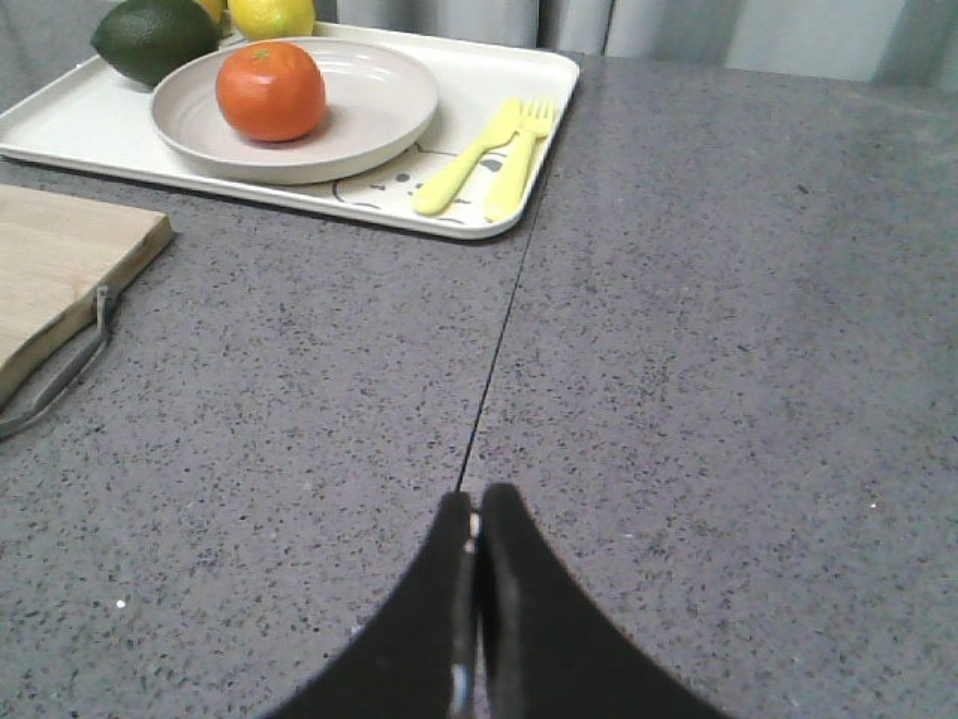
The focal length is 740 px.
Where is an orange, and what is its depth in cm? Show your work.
Position in the image: (271, 89)
Edge pixels: (217, 95), (323, 87)
Size in pixels = √((323 - 217)² + (95 - 87)²) = 106 px
Real size ≈ 6.9 cm
Distance from the camera = focal length × real size / size in pixels = 740 × 6.9 / 106 = 48.2 cm
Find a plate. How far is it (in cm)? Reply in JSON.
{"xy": [380, 90], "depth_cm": 59.0}
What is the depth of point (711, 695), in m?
0.257
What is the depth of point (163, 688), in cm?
25.5
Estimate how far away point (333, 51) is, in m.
0.600
